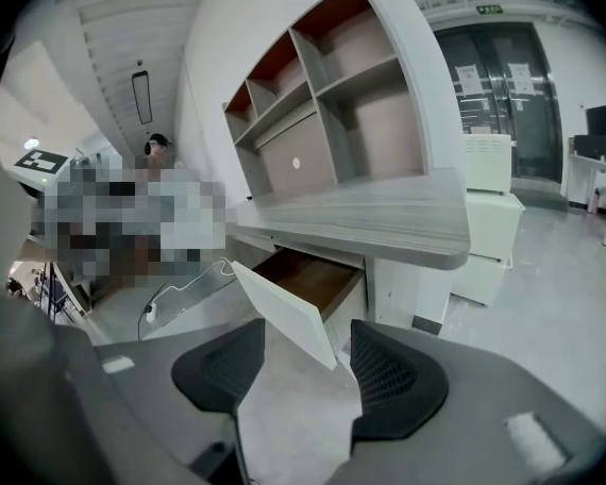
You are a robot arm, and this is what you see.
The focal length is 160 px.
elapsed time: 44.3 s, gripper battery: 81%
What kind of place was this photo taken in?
An indoor office or lab
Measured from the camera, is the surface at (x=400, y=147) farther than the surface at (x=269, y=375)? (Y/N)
N.
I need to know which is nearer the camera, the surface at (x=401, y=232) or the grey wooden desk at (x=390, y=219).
surface at (x=401, y=232)
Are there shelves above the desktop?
Yes, there are.
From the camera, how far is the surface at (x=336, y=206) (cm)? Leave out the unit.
22.2
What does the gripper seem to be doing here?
It seems to be opening or closing a drawer under a desk.
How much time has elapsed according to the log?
The elapsed time is 44.3 s.
